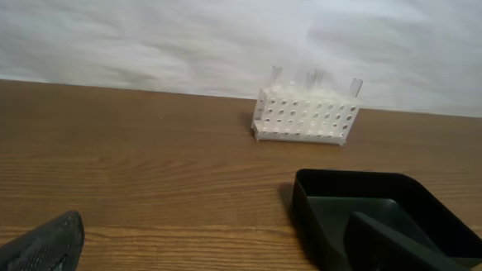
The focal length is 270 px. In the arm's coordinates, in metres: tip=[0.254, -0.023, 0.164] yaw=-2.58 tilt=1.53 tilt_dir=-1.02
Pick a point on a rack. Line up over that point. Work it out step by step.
Rack: at (307, 117)
Where the gripper would land: below the picture
Error right in the picture ~ 0.181 m
Error up in the picture ~ 0.376 m
Picture right, in the arm's axes = (cos(yaw), sin(yaw)) = (cos(-2.58), sin(-2.58)) = (-0.846, -0.533)
Picture up, in the arm's axes = (-sin(yaw), cos(yaw)) = (0.533, -0.846)
Move = error right * picture right + error up * picture up = 0.181 * (-0.846, -0.533) + 0.376 * (0.533, -0.846) = (0.047, -0.415) m
Goal = tip + move = (0.254, -0.023) + (0.047, -0.415) = (0.301, -0.438) m
Length of the move = sqrt(0.047**2 + (-0.415)**2) = 0.418 m
Lined up before moving (within 0.02 m)? 0.418 >= 0.02, so no
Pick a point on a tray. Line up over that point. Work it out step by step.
Tray: at (366, 197)
Where the gripper would land: below the picture
Error right in the picture ~ 0.242 m
Error up in the picture ~ 0.228 m
Picture right, in the arm's axes = (cos(yaw), sin(yaw)) = (cos(-2.58), sin(-2.58)) = (-0.846, -0.533)
Picture up, in the arm's axes = (-sin(yaw), cos(yaw)) = (0.533, -0.846)
Move = error right * picture right + error up * picture up = 0.242 * (-0.846, -0.533) + 0.228 * (0.533, -0.846) = (-0.083, -0.322) m
Goal = tip + move = (0.254, -0.023) + (-0.083, -0.322) = (0.171, -0.345) m
Length of the move = sqrt((-0.083)**2 + (-0.322)**2) = 0.333 m
Lined up before moving (within 0.02 m)? 0.333 >= 0.02, so no
